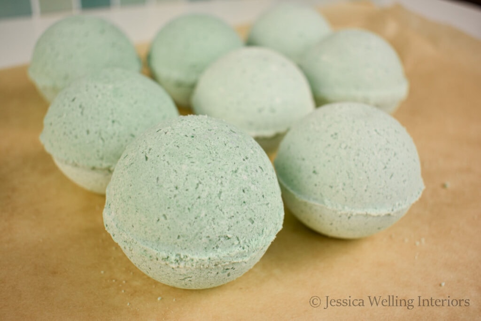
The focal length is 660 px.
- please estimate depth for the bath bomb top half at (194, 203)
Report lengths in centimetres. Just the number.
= 23.5
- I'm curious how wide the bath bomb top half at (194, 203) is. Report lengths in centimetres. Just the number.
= 6.4
